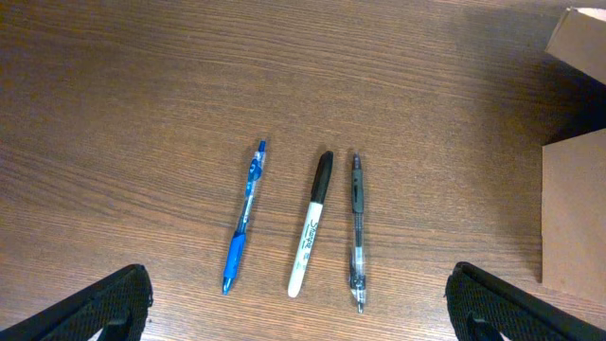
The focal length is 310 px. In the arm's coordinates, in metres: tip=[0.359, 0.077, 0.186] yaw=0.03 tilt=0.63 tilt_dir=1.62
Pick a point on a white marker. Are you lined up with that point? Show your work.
White marker: pixel (325, 166)
Spot straight below the gripper: (305, 243)
Offset right in the picture ≈ 0.018 m
Offset up in the picture ≈ 0.070 m
Picture right, in the arm's axes = (cos(yaw), sin(yaw)) = (cos(0.03), sin(0.03)) = (1.000, 0.030)
Picture up, in the arm's axes = (-sin(yaw), cos(yaw)) = (-0.030, 1.000)
Move = offset right × picture right + offset up × picture up = 0.018 × (1.000, 0.030) + 0.070 × (-0.030, 1.000) = (0.016, 0.071) m
Target = tip + move = (0.359, 0.077) + (0.016, 0.071) = (0.375, 0.148) m
Length of the move = √(0.016² + 0.071²) = 0.073 m
Lined up (within 0.02 m)? 0.073 ≥ 0.02, so no
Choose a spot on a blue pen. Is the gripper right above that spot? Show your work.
Blue pen: pixel (239, 241)
Spot straight below the gripper: (305, 243)
Offset right in the picture ≈ -0.059 m
Offset up in the picture ≈ 0.002 m
Picture right, in the arm's axes = (cos(yaw), sin(yaw)) = (cos(0.03), sin(0.03)) = (1.000, 0.030)
Picture up, in the arm's axes = (-sin(yaw), cos(yaw)) = (-0.030, 1.000)
Move = offset right × picture right + offset up × picture up = -0.059 × (1.000, 0.030) + 0.002 × (-0.030, 1.000) = (-0.059, 0.000) m
Target = tip + move = (0.359, 0.077) + (-0.059, 0.000) = (0.300, 0.077) m
Length of the move = √((-0.059)² + 0.000²) = 0.059 m
Lined up (within 0.02 m)? 0.059 ≥ 0.02, so no
